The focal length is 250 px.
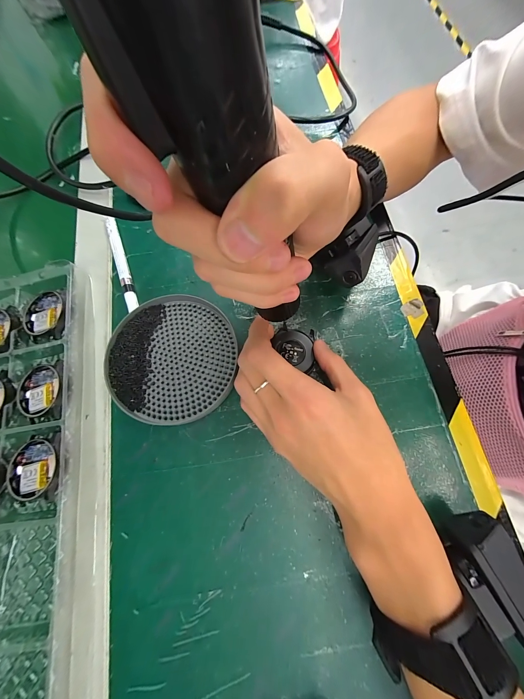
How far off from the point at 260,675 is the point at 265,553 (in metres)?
0.069

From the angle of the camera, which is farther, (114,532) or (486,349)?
(486,349)

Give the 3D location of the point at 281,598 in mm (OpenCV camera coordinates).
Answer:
(14, 178, 182)

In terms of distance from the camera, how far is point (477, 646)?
0.124 metres

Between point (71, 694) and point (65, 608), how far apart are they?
4.7cm

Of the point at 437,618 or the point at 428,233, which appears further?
the point at 428,233

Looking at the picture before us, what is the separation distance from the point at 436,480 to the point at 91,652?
27.7 centimetres

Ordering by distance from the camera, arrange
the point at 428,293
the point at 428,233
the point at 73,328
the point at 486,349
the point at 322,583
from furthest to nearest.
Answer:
the point at 428,233 → the point at 428,293 → the point at 486,349 → the point at 73,328 → the point at 322,583

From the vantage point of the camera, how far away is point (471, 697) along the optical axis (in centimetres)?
11.9

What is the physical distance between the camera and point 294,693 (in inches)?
6.58

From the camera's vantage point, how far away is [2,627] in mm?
181

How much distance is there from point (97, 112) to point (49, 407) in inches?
9.11

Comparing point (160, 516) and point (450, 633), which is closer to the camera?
point (450, 633)

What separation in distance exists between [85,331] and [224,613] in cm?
25.7

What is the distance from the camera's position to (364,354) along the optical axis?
0.230 meters

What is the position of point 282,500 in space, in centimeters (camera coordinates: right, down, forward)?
(1.6, 11.9, 20.0)

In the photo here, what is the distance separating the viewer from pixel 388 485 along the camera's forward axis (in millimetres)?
157

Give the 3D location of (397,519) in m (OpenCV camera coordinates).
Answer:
(0.082, 0.102, 0.153)

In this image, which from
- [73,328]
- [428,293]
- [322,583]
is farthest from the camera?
[428,293]

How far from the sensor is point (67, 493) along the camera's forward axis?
0.676ft

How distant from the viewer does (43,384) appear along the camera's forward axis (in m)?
0.226

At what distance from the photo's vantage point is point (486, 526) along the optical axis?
0.163 metres

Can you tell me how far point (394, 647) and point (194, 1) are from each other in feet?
0.922
